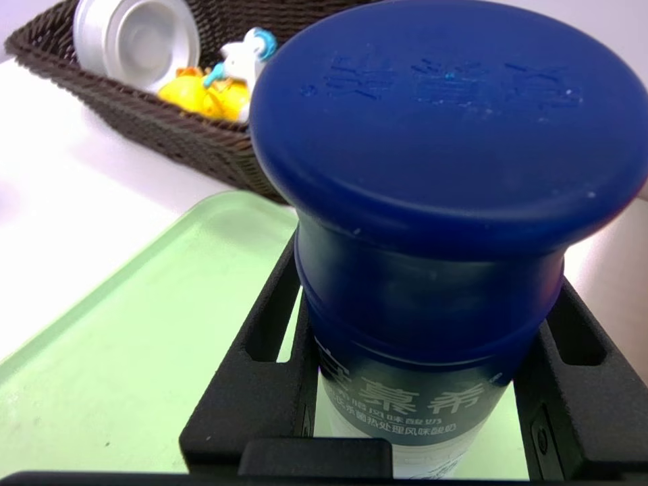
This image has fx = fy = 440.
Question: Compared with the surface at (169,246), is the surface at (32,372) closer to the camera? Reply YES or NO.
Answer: YES.

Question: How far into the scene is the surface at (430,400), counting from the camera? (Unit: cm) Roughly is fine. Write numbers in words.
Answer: Eight centimetres.

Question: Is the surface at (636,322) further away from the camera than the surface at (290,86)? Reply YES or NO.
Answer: YES.

